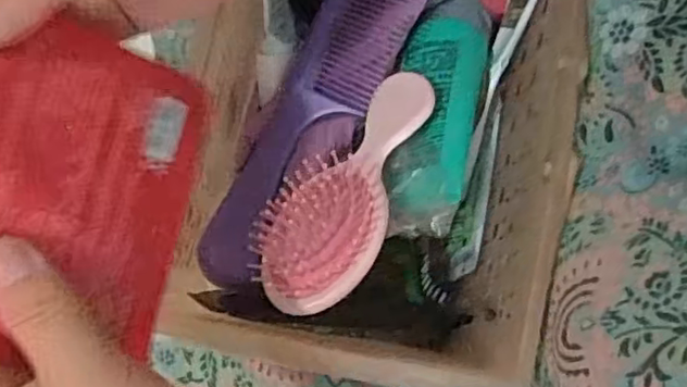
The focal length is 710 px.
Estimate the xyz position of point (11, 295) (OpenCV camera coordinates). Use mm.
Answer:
(-102, 31, 219)

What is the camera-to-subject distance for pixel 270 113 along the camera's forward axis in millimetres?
375

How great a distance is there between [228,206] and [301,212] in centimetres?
5.7

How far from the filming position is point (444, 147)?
1.171ft

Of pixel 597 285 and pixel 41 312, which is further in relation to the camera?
pixel 597 285

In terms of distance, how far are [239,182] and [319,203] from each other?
0.06m

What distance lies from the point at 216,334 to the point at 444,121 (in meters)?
0.15

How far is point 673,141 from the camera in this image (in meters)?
0.30

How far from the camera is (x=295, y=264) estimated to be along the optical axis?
32.9 centimetres

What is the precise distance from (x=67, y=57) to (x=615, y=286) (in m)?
0.23

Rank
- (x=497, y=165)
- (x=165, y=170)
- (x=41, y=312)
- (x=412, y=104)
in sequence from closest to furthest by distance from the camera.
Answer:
(x=41, y=312) → (x=165, y=170) → (x=412, y=104) → (x=497, y=165)

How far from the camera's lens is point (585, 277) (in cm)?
30.1

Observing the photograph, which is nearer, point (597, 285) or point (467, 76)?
point (597, 285)

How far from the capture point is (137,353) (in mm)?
259

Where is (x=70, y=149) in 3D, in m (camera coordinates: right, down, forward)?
(-0.093, -0.015, 0.243)

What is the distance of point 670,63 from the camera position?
0.30 m

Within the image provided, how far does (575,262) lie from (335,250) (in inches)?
4.19

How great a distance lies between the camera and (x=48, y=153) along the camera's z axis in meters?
0.24

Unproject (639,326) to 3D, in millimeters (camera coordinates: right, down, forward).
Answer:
(114, 51, 274)

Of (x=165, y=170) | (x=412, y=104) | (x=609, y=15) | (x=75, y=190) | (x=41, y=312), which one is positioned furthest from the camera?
(x=412, y=104)

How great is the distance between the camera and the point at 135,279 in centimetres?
26.1

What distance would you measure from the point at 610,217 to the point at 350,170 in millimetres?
121

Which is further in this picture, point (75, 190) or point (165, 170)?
point (165, 170)
